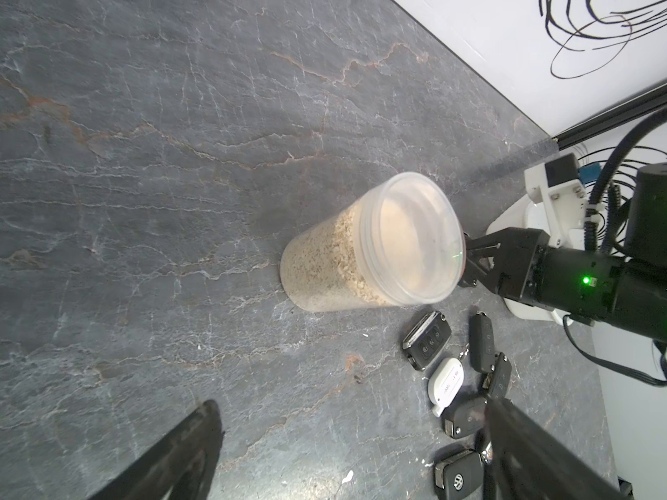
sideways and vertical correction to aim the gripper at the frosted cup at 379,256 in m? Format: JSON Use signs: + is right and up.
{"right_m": 0.012, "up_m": 0.030}
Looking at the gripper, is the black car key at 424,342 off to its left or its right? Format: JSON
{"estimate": "right"}
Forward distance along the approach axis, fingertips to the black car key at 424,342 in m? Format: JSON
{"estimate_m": 0.147}
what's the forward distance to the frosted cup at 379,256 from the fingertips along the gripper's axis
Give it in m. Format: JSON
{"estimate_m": 0.049}
